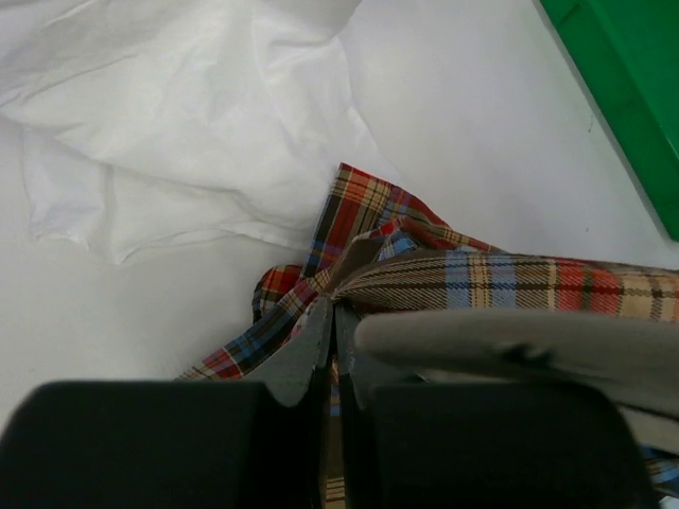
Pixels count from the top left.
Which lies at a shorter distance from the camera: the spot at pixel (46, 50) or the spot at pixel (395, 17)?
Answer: The spot at pixel (46, 50).
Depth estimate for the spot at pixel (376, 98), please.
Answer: Roughly 17.6 inches.
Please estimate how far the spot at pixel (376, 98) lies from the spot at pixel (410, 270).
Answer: Roughly 13.5 inches.
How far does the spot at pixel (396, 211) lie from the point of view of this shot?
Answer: Roughly 14.7 inches.
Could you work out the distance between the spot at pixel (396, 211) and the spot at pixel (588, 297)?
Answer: Roughly 8.8 inches.
